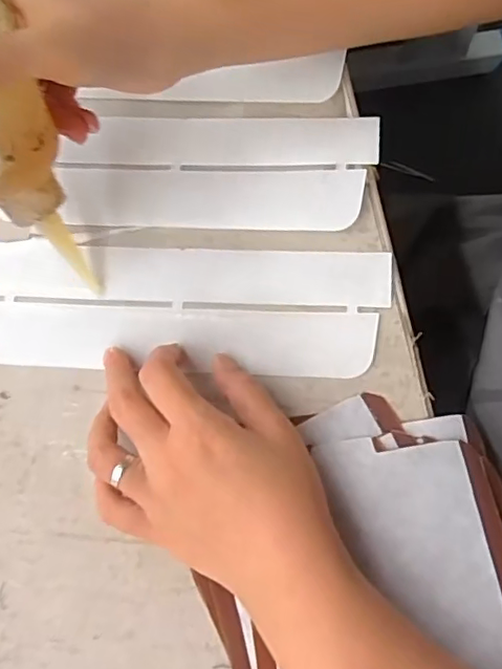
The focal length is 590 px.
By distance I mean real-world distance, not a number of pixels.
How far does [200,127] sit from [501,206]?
0.289m

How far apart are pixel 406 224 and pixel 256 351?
9.36 inches

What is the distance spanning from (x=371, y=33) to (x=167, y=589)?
1.012 ft

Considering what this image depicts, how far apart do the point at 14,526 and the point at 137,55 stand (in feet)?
0.791

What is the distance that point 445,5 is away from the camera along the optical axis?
0.998ft

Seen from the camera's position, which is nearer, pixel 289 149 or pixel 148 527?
pixel 148 527

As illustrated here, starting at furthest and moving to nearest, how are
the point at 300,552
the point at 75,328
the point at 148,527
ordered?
the point at 75,328, the point at 148,527, the point at 300,552

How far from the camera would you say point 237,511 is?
0.252 m

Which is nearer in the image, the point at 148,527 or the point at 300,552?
the point at 300,552

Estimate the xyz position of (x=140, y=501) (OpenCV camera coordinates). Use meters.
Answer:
(-0.049, 0.075, 0.278)

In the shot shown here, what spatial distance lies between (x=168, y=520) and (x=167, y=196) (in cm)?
17.6

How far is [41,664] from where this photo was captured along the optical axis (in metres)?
0.300

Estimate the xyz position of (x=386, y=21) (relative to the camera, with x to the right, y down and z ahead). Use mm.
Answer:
(73, -169, 307)

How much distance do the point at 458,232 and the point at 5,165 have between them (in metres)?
0.377

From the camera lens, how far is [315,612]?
238 mm

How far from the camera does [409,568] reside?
0.279m

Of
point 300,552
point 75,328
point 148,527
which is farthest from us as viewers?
point 75,328

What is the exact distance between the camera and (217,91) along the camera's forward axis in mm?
348

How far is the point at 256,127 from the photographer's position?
34.1 centimetres

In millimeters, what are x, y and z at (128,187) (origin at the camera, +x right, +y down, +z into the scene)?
(-70, -86, 344)

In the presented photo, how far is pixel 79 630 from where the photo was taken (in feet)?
0.989

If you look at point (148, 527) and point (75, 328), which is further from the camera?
point (75, 328)

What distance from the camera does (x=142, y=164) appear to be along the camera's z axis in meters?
0.346
